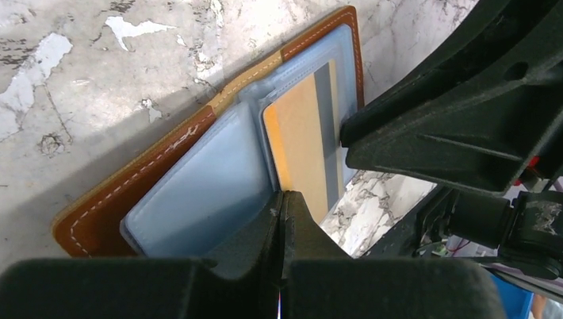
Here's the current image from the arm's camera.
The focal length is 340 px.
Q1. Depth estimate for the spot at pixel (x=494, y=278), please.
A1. Approximately 68.9 cm

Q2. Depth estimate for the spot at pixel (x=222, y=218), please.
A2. Approximately 13.4 cm

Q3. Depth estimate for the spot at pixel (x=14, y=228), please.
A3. Approximately 9.7 cm

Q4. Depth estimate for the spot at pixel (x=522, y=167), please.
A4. Approximately 15.3 cm

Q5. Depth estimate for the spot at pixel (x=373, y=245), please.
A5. Approximately 28.8 cm

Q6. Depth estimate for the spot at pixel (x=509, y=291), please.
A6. Approximately 70.5 cm

